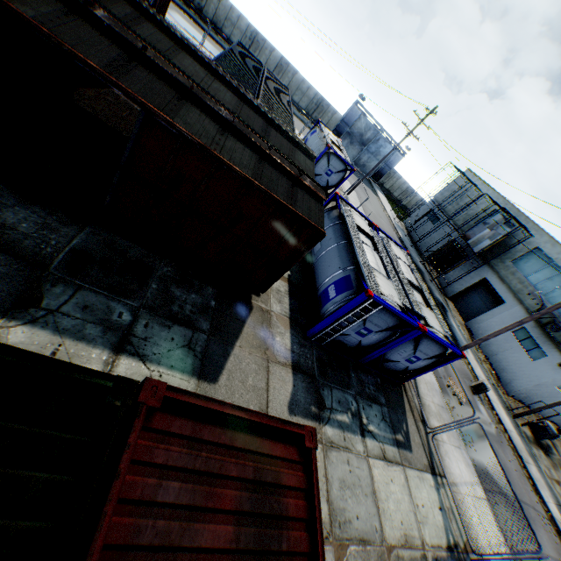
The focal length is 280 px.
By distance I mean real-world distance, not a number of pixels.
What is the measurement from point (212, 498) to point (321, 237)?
645 cm

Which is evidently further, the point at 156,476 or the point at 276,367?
the point at 276,367

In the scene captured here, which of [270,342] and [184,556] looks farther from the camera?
[270,342]

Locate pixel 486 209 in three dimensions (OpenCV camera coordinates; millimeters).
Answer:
(22580, -7848, 30812)

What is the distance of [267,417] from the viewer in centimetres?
381

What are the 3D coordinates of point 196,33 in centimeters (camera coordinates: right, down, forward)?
(-851, -2508, 2852)

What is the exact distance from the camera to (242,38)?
1339 inches

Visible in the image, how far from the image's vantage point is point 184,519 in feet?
8.91

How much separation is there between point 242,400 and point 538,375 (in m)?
26.0

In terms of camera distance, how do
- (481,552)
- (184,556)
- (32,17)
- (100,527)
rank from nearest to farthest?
(100,527)
(184,556)
(32,17)
(481,552)

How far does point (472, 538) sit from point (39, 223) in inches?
646

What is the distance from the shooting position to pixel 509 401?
22.6 metres

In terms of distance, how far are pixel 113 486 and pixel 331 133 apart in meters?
28.0

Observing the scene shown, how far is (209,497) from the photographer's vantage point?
9.64 feet

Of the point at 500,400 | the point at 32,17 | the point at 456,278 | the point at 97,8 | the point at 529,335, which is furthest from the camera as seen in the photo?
the point at 456,278

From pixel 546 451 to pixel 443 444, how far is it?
16575 mm

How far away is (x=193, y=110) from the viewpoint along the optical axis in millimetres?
6602

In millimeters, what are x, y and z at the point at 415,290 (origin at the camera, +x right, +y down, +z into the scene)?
(6296, 472, 13125)

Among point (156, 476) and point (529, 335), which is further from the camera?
point (529, 335)

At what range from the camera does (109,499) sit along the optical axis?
2.37m

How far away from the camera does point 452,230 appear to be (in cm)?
3403

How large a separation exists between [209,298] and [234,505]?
19.7 feet

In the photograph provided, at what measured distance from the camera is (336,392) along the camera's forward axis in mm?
9703
